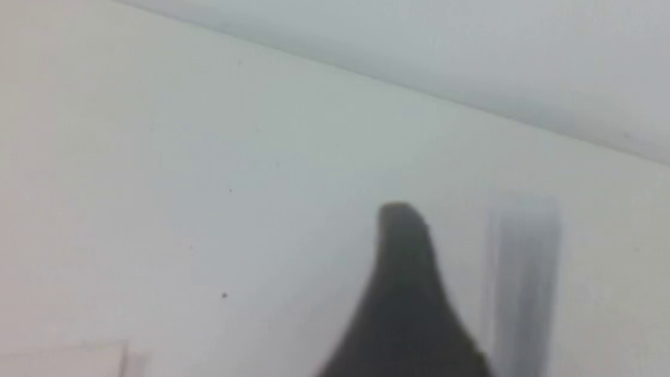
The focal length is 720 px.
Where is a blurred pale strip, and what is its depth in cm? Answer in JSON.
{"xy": [522, 286], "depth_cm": 35.7}
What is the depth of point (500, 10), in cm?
45.8
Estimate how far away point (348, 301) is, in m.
0.359
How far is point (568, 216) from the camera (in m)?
0.400
